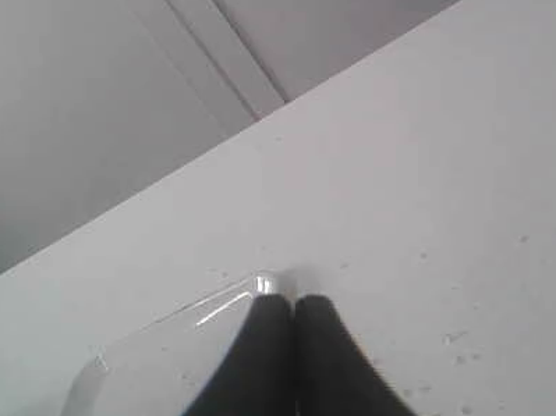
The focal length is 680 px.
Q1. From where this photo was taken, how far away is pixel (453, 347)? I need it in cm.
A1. 36.1

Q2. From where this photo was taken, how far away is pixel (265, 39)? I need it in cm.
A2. 105.8

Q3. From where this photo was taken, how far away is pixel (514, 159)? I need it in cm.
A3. 45.1

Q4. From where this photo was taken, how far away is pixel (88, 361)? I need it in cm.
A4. 56.0

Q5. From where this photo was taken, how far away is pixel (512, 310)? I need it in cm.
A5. 35.8

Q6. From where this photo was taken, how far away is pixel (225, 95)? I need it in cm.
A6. 112.7

